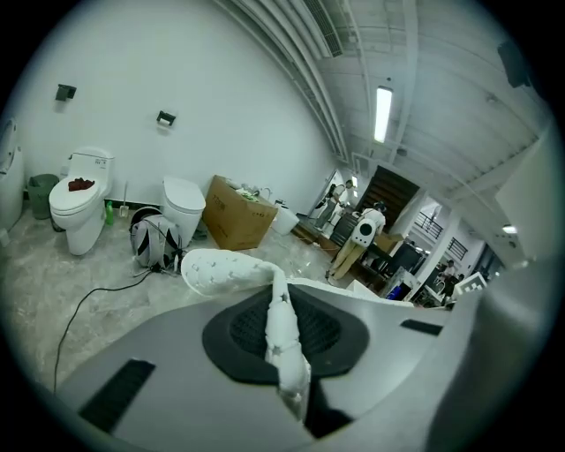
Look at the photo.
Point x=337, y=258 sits 2.21 m from the camera.
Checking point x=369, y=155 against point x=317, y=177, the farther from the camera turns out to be point x=317, y=177.
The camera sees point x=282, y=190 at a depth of 2.90 m.
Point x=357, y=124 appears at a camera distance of 2.23 m.
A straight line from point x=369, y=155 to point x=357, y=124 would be 0.94 m long.
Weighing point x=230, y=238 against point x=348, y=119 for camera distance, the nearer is point x=230, y=238.
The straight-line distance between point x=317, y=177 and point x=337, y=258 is 2.53 m.
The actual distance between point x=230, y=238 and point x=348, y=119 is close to 3.22 m.
